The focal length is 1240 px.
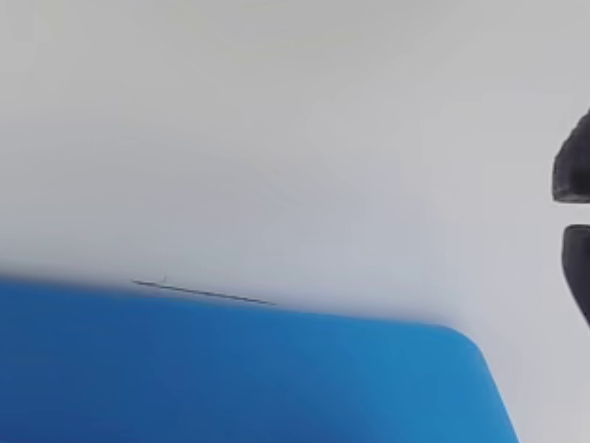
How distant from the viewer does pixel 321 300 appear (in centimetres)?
31.0

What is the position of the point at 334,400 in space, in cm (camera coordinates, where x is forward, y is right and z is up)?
(26.6, 0.8, -3.9)

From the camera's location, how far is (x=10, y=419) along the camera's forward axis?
9.22 inches

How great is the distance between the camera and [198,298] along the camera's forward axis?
0.302 metres

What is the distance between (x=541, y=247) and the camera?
312 millimetres

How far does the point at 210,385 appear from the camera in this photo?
0.260 m

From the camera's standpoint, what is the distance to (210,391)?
258 mm

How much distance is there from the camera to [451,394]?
0.935ft

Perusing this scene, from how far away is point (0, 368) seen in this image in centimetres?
24.7

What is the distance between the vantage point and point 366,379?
277 mm

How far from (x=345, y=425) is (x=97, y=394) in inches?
2.05

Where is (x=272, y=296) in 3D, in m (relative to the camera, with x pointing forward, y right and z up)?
(0.306, -0.006, -0.019)

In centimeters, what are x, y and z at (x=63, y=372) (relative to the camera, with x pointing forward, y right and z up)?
(25.1, -4.7, -3.0)

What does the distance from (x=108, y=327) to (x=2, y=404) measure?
0.038 meters

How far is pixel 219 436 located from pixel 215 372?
22 mm
